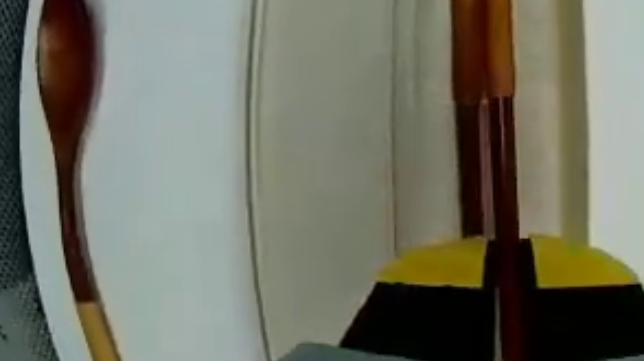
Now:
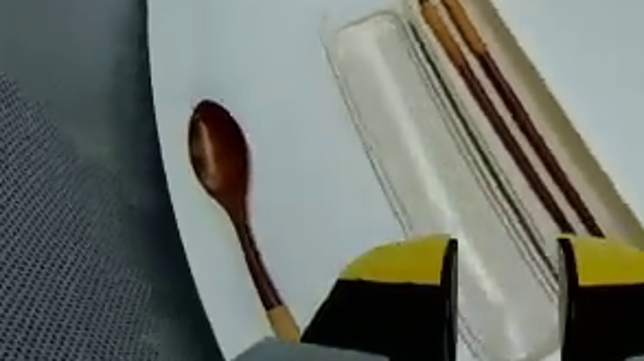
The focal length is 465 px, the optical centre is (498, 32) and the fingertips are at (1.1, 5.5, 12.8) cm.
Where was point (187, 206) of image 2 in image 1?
[31, 111]
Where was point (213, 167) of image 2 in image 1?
[51, 77]
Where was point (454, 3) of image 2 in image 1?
out of view
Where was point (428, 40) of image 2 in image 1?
out of view
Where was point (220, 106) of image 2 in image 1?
out of view
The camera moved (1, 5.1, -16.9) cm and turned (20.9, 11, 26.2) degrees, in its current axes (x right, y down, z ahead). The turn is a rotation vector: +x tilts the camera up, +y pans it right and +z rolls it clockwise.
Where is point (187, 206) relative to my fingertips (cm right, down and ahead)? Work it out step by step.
Same point in image 1: (31, 111)
Lens distortion: too large to triangulate
Depth: about 22.0 cm
Right of the camera: about -18.9 cm
Down from the camera: about 10.6 cm
From the fingertips = (right, down, depth) - fingertips = (-18.9, 10.6, 22.0) - (1.1, 5.5, 12.8) = (-20.0, 5.1, 9.2) cm
If I closed now, would that point be between the fingertips? no
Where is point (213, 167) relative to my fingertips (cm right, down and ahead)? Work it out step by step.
Same point in image 1: (51, 77)
Lens distortion: too large to triangulate
Depth: about 22.5 cm
Right of the camera: about -16.6 cm
Down from the camera: about 7.9 cm
From the fingertips = (right, down, depth) - fingertips = (-16.6, 7.9, 22.5) - (1.1, 5.5, 12.8) = (-17.7, 2.4, 9.7) cm
If I closed now, would that point be between the fingertips? no
